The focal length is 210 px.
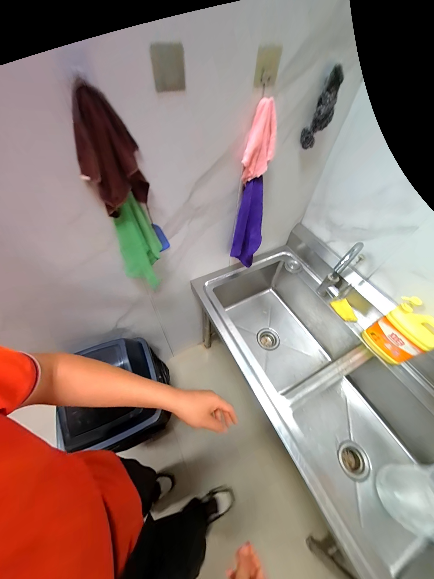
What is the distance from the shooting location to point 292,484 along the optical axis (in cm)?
105.0

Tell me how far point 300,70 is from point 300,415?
111.6 cm

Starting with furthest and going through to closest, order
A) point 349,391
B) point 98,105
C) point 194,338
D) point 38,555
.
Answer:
1. point 194,338
2. point 349,391
3. point 98,105
4. point 38,555

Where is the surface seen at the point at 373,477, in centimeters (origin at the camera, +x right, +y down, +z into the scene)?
(57.1, 68.3, 75.6)

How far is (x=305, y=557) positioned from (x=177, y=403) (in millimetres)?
1265

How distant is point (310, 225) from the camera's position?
3.299 ft

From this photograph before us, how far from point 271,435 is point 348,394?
1.747 ft

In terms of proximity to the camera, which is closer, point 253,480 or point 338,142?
point 338,142

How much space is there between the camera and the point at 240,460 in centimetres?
114.9

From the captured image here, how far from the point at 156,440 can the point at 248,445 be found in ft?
1.742

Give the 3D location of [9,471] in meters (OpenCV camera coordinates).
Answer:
(-0.231, 0.202, 0.231)

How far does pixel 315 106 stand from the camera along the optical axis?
2.065 feet

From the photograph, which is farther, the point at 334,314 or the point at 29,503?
the point at 334,314

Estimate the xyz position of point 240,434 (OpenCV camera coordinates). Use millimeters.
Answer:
(140, 860, 1232)

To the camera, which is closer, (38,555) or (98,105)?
(38,555)

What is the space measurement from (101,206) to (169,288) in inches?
18.48

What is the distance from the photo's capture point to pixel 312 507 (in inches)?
39.97

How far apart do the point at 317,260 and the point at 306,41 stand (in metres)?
0.771

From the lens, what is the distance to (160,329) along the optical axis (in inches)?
46.97

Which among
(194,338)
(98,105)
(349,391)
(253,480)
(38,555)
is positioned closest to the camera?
(38,555)

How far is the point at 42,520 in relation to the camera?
0.241 metres

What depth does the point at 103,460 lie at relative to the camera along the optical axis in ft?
1.541

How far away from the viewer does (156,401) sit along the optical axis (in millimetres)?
415
